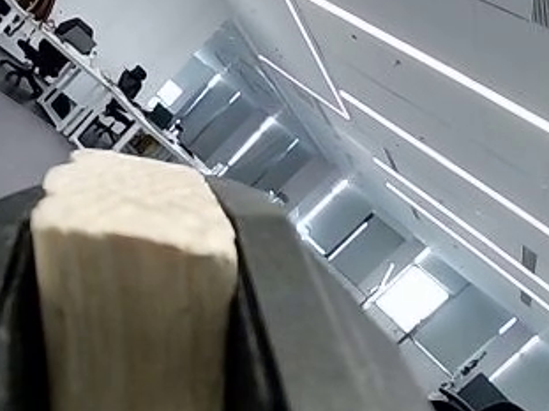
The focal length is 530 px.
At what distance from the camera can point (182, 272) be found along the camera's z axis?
0.204ft

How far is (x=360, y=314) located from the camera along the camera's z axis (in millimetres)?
63

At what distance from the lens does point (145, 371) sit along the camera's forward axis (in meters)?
0.066

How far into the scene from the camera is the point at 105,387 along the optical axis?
0.067m

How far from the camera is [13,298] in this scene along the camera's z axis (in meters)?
0.057

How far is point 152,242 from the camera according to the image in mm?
61
